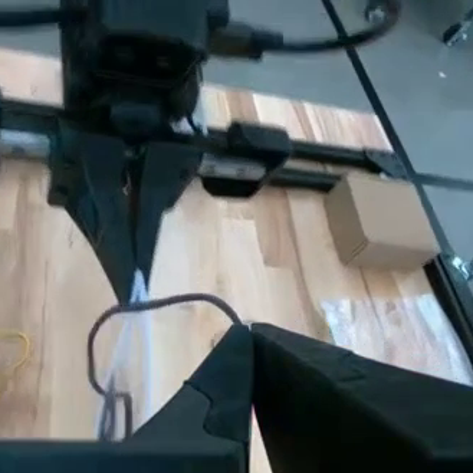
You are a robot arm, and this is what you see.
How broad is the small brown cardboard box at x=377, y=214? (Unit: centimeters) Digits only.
12.2

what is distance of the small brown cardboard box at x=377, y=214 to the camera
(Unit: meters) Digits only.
0.553

